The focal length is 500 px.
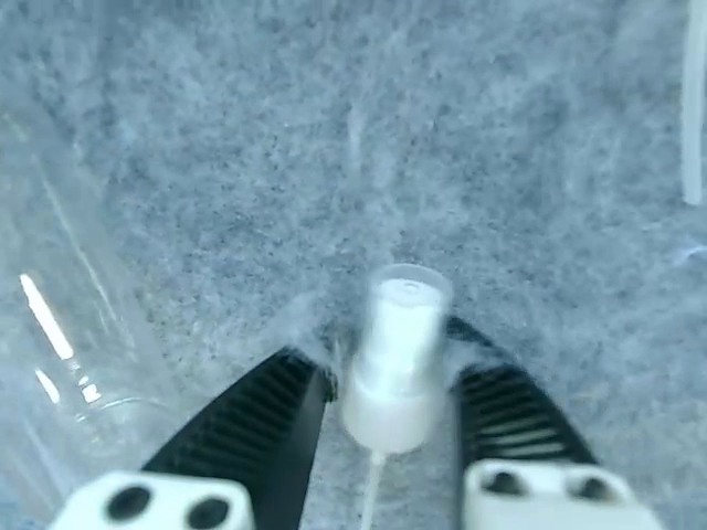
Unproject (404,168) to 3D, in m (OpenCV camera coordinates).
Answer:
(0.011, -0.021, 0.107)

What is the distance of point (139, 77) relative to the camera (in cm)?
10.2

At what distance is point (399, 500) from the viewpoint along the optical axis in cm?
15.7

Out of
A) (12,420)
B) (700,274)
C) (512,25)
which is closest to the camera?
(512,25)

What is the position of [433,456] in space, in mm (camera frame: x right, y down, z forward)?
(23, 56, 146)

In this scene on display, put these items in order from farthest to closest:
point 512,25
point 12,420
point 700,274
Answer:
point 12,420 > point 700,274 > point 512,25

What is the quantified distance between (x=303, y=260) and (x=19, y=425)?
10.6 centimetres

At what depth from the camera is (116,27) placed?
9.7 centimetres

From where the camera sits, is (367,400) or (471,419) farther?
(367,400)

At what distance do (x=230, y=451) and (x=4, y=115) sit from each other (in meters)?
0.086

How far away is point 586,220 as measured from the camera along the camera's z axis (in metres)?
0.111

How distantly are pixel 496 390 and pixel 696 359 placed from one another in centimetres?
6.3

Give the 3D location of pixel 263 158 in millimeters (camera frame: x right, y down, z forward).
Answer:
(-20, -23, 108)

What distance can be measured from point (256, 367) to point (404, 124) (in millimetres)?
63

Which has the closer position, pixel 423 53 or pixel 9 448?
pixel 423 53

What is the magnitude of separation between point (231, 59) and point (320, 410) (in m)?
0.080

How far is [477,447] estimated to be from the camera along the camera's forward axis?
0.087 m

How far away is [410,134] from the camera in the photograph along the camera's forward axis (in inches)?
4.09

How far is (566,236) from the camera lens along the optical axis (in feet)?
0.371

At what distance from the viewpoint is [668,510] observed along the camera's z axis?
152 millimetres

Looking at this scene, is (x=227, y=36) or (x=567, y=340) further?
(x=567, y=340)

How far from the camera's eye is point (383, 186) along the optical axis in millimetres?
109
